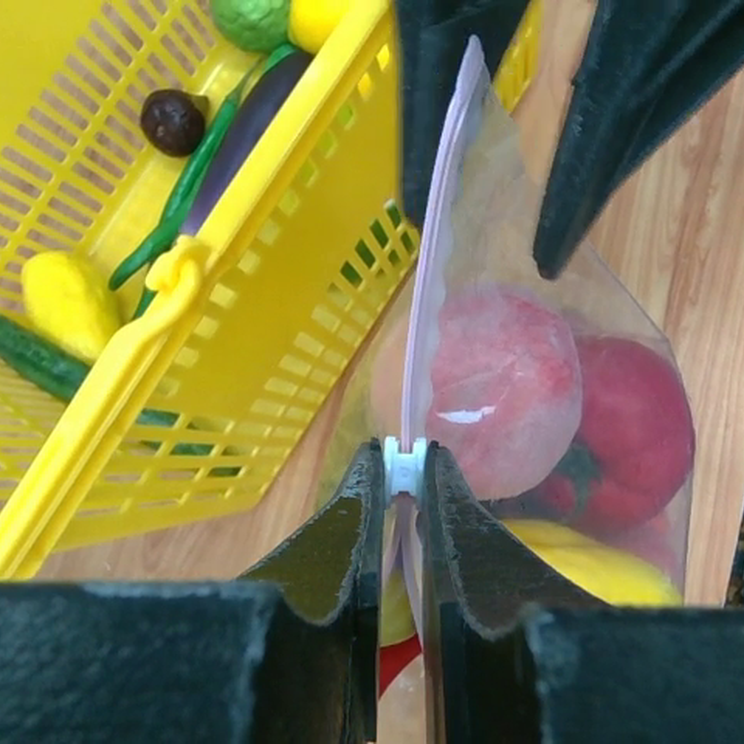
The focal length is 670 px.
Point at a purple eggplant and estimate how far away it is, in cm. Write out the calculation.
Location: (253, 109)
Endpoints: (184, 221), (298, 50)
Apparent size = sqrt((298 - 184)**2 + (221 - 50)**2) = 206 px
Physical size ~ 15.3 cm
Distance from the camera = focal length * physical size / apparent size = 670 * 15.3 / 206 = 49.8 cm
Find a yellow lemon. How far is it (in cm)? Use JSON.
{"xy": [70, 303], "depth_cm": 48.2}
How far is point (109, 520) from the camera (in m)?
0.303
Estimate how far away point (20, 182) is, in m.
0.478
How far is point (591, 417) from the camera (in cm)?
22.8
